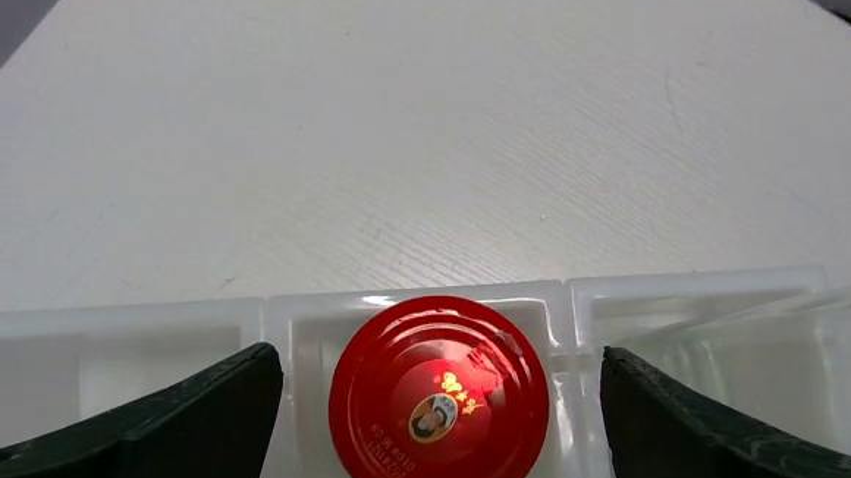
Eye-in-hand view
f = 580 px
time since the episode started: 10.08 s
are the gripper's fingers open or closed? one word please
open
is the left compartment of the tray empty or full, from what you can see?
it looks empty
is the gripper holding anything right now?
no, it doesn't look like it's holding anything.
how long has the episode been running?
10.08 seconds
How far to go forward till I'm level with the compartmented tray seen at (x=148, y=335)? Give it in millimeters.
57
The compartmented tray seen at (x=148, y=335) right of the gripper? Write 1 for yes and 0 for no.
0
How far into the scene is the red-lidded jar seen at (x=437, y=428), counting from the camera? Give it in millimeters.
167
